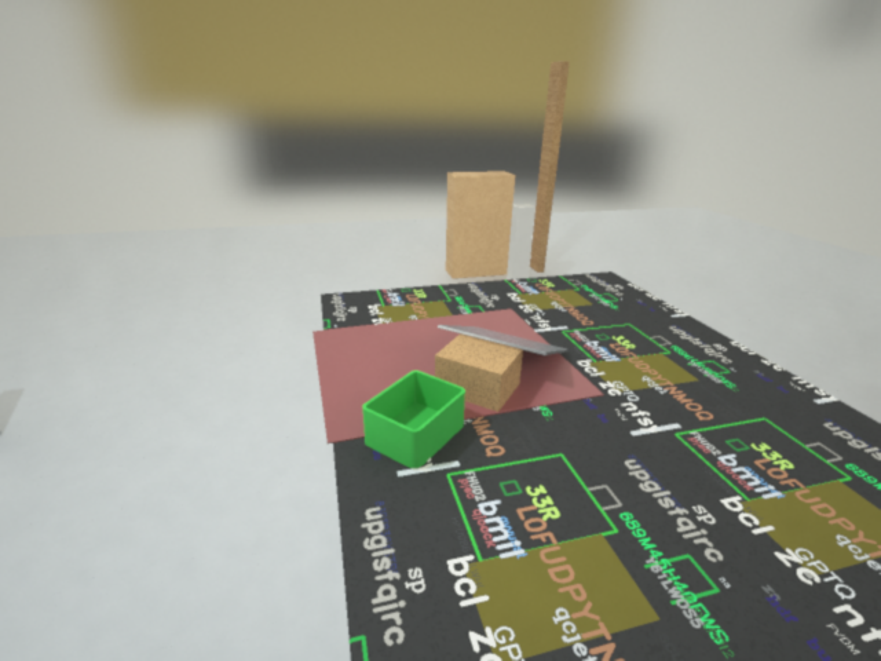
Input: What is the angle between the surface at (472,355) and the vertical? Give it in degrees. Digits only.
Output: 90
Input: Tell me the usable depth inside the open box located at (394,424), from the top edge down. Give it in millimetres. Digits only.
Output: 43
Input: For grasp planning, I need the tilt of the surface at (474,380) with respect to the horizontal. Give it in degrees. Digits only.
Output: 90
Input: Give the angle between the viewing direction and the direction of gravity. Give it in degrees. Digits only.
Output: 64
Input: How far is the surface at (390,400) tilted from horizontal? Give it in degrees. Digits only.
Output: 89
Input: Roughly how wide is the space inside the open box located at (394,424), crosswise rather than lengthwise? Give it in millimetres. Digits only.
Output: 66
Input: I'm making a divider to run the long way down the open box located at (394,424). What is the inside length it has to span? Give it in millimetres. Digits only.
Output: 86
